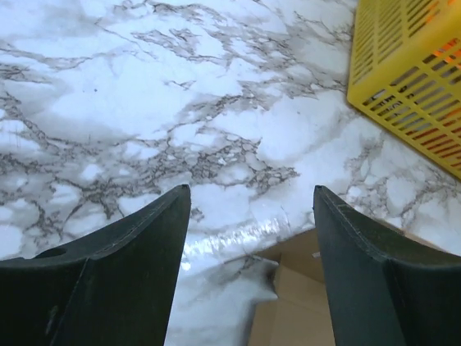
Operator: Which way do you shift the gripper sideways to widen the gap between it and the basket at <438, 71>?
Robot: left
Operator: Which horizontal side of the box at <296, 319> does the robot's hand occupy in the photo?
Robot: left
Operator: The box at <296, 319> won't move. To reach it, does the basket at <438, 71> go up or down in the image?
Robot: down
